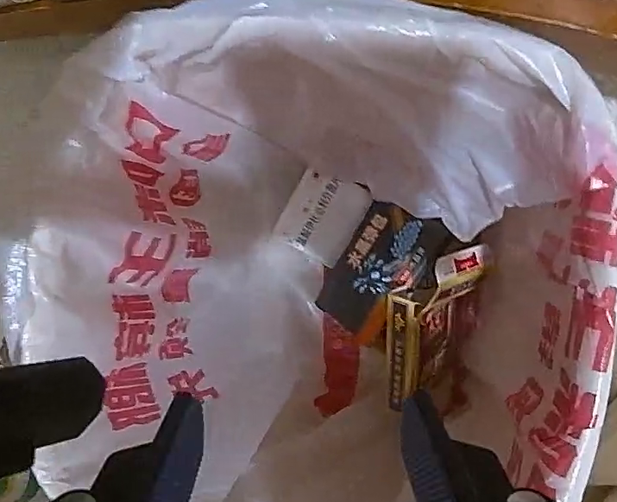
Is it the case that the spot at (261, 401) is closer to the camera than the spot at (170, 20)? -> No
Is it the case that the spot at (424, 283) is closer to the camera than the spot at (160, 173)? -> No
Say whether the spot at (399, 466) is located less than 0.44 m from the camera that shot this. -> Yes
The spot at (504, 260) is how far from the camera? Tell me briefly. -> Maybe 0.260 m.
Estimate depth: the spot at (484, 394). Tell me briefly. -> I'd estimate 0.270 m.
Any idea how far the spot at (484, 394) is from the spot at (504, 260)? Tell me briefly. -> Around 0.074 m.
